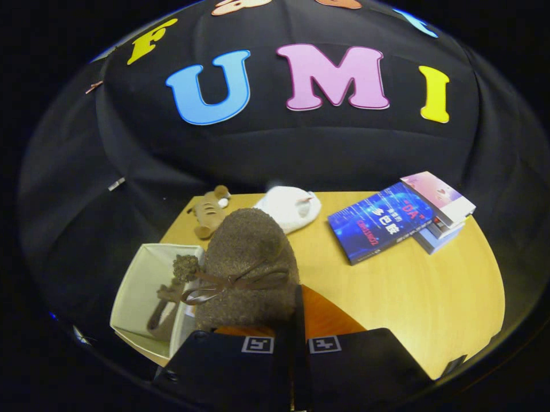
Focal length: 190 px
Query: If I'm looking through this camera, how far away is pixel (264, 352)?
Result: It's roughly 0.052m from the lens.
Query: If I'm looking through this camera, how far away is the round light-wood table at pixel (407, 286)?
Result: It's roughly 0.314m from the lens.
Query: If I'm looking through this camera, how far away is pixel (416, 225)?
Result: It's roughly 0.361m from the lens.
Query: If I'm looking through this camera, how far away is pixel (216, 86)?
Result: It's roughly 0.517m from the lens.
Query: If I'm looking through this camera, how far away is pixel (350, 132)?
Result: It's roughly 0.581m from the lens.
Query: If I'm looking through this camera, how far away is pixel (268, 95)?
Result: It's roughly 0.531m from the lens.
